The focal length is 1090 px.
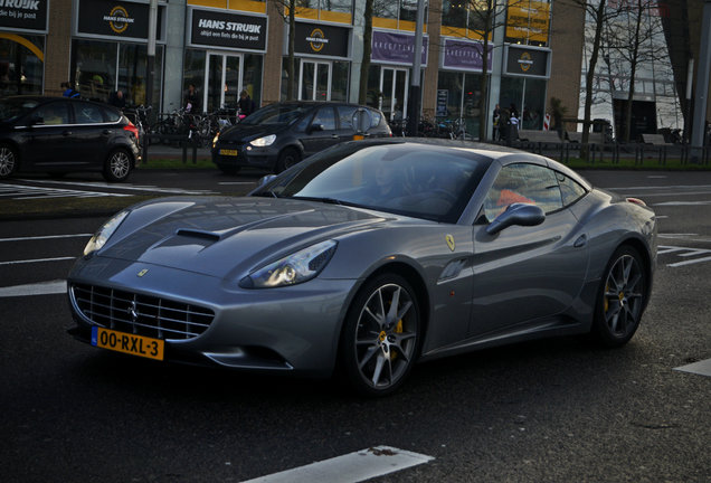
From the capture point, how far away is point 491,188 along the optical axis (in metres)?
6.44

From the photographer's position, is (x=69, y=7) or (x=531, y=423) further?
(x=69, y=7)

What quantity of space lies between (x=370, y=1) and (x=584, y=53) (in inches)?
1047

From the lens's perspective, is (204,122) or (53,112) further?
(204,122)

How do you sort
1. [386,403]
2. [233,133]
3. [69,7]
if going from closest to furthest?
[386,403] < [233,133] < [69,7]

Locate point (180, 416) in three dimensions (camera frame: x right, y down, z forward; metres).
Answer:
(-0.81, 0.81, 5.05)

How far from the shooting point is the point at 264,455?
4535 mm

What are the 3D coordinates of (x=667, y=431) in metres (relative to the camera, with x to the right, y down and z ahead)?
(1.53, 0.93, 5.35)

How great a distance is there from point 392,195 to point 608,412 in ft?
5.68

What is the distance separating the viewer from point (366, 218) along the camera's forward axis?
588cm

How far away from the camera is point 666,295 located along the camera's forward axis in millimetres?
9711

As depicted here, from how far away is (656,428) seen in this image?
212 inches

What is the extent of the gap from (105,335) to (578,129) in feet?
163

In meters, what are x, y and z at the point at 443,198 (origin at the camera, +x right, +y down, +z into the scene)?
(0.51, -0.25, 6.30)

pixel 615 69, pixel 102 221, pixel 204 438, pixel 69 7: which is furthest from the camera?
pixel 615 69

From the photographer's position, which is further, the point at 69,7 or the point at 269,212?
the point at 69,7

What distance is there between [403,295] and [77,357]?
1892 millimetres

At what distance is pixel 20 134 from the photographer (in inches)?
744

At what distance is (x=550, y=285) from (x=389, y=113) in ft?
127

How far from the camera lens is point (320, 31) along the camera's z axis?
41.7m

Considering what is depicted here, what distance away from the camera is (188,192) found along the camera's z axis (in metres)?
18.0

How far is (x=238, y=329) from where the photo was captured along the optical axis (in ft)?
16.5

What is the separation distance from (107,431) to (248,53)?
35301mm
